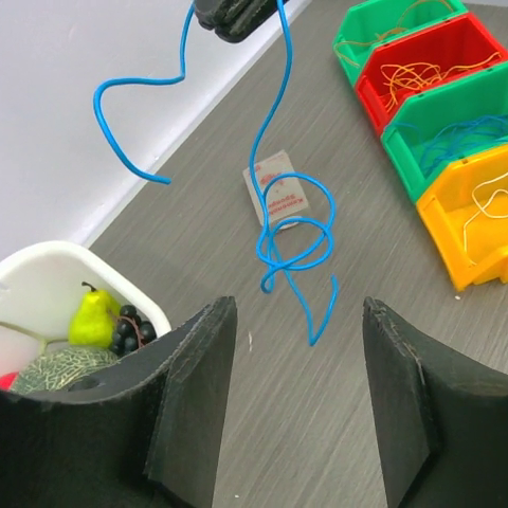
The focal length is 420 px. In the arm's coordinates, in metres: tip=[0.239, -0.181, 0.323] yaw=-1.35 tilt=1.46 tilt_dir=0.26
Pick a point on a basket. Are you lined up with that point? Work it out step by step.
Basket: pixel (33, 291)
Going straight down, the gripper lands at: (388, 442)
Gap right in the image ≈ -0.366 m
Gap up in the image ≈ 0.154 m
Image right, in the arm's axes = (cos(yaw), sin(yaw)) = (cos(-1.35), sin(-1.35)) = (0.219, -0.976)
Image up, in the arm's axes = (-sin(yaw), cos(yaw)) = (0.976, 0.219)
Move = gap right × image right + gap up × image up = -0.366 × (0.219, -0.976) + 0.154 × (0.976, 0.219) = (0.070, 0.391) m
Target = tip + move = (0.239, -0.181) + (0.070, 0.391) = (0.309, 0.210) m
Length of the move = √(0.070² + 0.391²) = 0.397 m
Lined up (within 0.02 m)? 0.397 ≥ 0.02, so no
